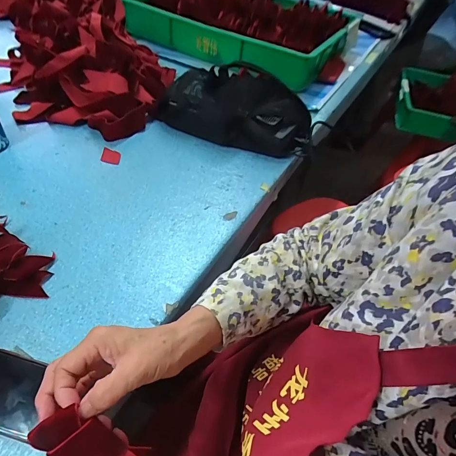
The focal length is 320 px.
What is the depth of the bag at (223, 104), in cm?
62.8
